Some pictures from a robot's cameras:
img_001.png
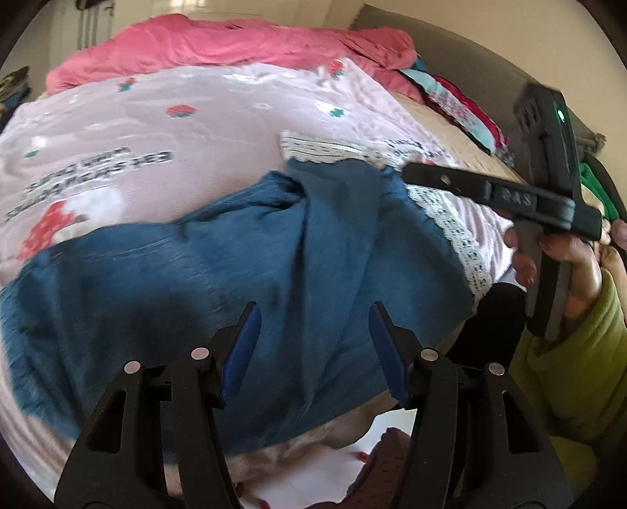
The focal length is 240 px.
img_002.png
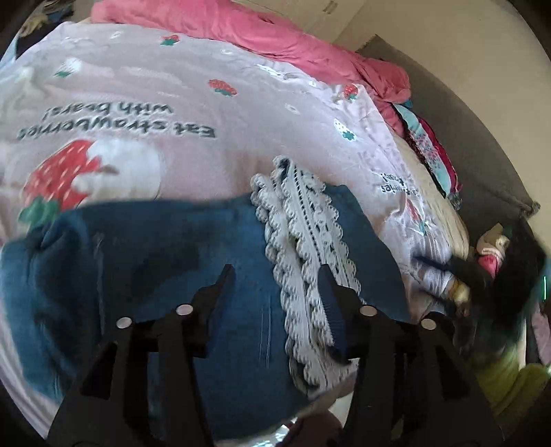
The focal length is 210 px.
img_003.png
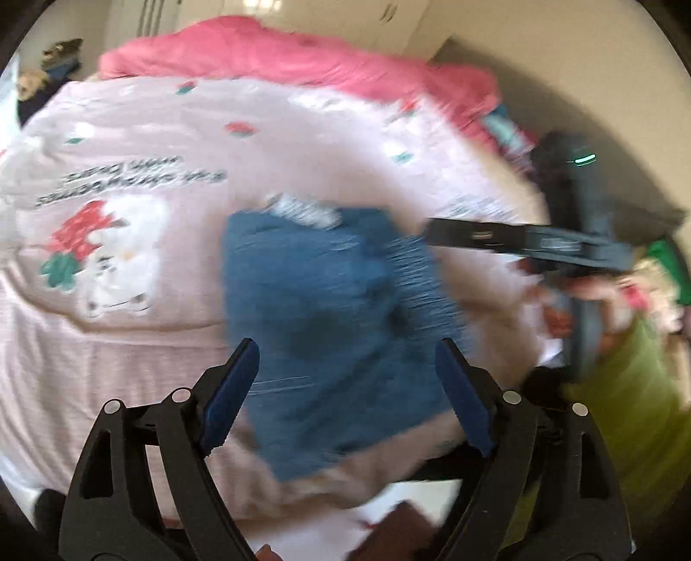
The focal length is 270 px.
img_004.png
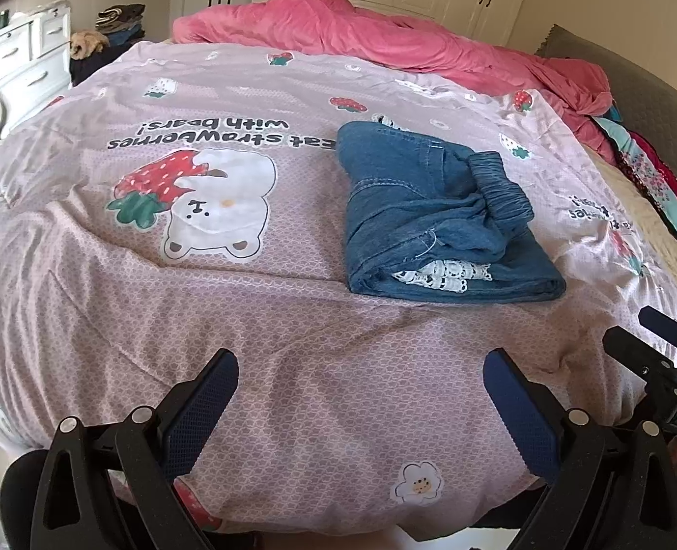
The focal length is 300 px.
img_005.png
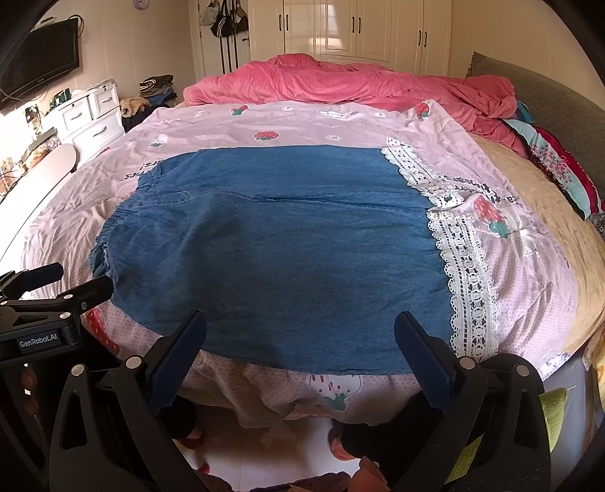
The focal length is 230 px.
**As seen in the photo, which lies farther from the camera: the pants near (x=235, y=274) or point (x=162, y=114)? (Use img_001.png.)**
point (x=162, y=114)

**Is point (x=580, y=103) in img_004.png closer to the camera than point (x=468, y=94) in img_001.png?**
yep

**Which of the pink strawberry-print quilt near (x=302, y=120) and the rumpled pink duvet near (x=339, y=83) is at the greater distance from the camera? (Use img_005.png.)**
rumpled pink duvet

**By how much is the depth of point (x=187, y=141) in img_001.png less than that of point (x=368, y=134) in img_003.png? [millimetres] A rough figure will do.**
234

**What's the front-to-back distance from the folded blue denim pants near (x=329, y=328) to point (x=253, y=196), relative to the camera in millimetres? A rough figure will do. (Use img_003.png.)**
92

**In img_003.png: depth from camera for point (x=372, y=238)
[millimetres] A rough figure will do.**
250

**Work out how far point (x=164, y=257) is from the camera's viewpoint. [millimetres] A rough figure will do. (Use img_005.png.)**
219

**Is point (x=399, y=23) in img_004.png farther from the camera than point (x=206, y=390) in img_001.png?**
yep

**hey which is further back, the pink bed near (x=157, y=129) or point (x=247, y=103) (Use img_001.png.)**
point (x=247, y=103)

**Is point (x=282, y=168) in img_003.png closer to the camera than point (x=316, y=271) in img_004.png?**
nope

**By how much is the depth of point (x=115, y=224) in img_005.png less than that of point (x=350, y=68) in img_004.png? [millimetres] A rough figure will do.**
274

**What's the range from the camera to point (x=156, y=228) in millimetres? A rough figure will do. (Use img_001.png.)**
156

